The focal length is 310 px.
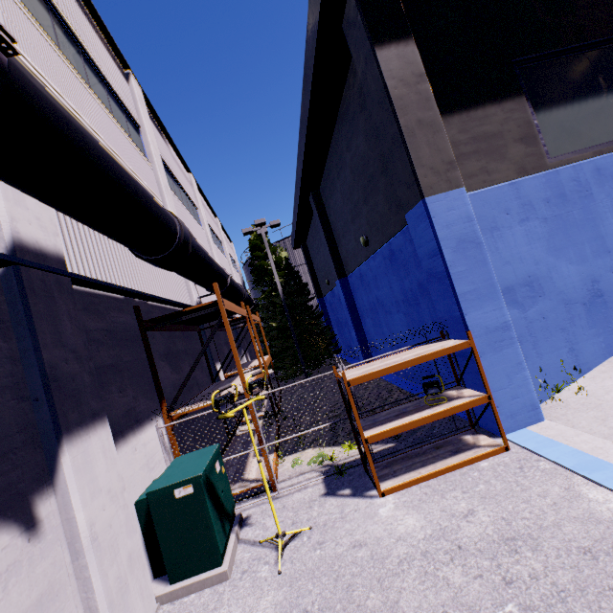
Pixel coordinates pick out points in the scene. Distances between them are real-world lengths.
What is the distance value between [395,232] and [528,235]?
3.31 metres

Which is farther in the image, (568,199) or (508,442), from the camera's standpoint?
(568,199)

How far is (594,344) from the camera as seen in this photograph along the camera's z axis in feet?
22.6

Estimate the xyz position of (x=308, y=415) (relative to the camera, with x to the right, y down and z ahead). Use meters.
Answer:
(0.09, 4.09, 11.54)

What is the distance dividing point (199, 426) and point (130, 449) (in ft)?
11.9

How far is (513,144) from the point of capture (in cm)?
714

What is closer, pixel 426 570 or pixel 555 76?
pixel 426 570

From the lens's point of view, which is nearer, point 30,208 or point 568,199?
point 30,208

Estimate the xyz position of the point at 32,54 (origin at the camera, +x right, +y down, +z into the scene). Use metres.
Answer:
(-5.27, -4.85, 5.89)

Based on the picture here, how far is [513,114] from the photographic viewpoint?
7203 mm

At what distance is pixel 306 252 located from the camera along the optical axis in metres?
26.5

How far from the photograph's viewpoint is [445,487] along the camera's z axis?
5152mm

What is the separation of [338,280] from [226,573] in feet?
43.5

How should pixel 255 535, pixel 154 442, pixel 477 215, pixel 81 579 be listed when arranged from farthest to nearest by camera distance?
pixel 477 215, pixel 154 442, pixel 255 535, pixel 81 579

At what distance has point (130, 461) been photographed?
5.15 meters

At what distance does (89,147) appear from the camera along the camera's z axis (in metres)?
3.47

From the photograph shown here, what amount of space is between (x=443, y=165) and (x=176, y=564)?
28.2 feet

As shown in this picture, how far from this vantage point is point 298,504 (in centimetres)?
597

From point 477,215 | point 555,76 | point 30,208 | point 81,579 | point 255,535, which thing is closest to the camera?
point 81,579

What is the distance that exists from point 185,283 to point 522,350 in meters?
10.8

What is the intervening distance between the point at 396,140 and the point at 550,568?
732 cm

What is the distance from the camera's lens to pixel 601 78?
760cm

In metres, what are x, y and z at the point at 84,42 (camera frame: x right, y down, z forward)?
(-6.38, -7.59, 8.82)
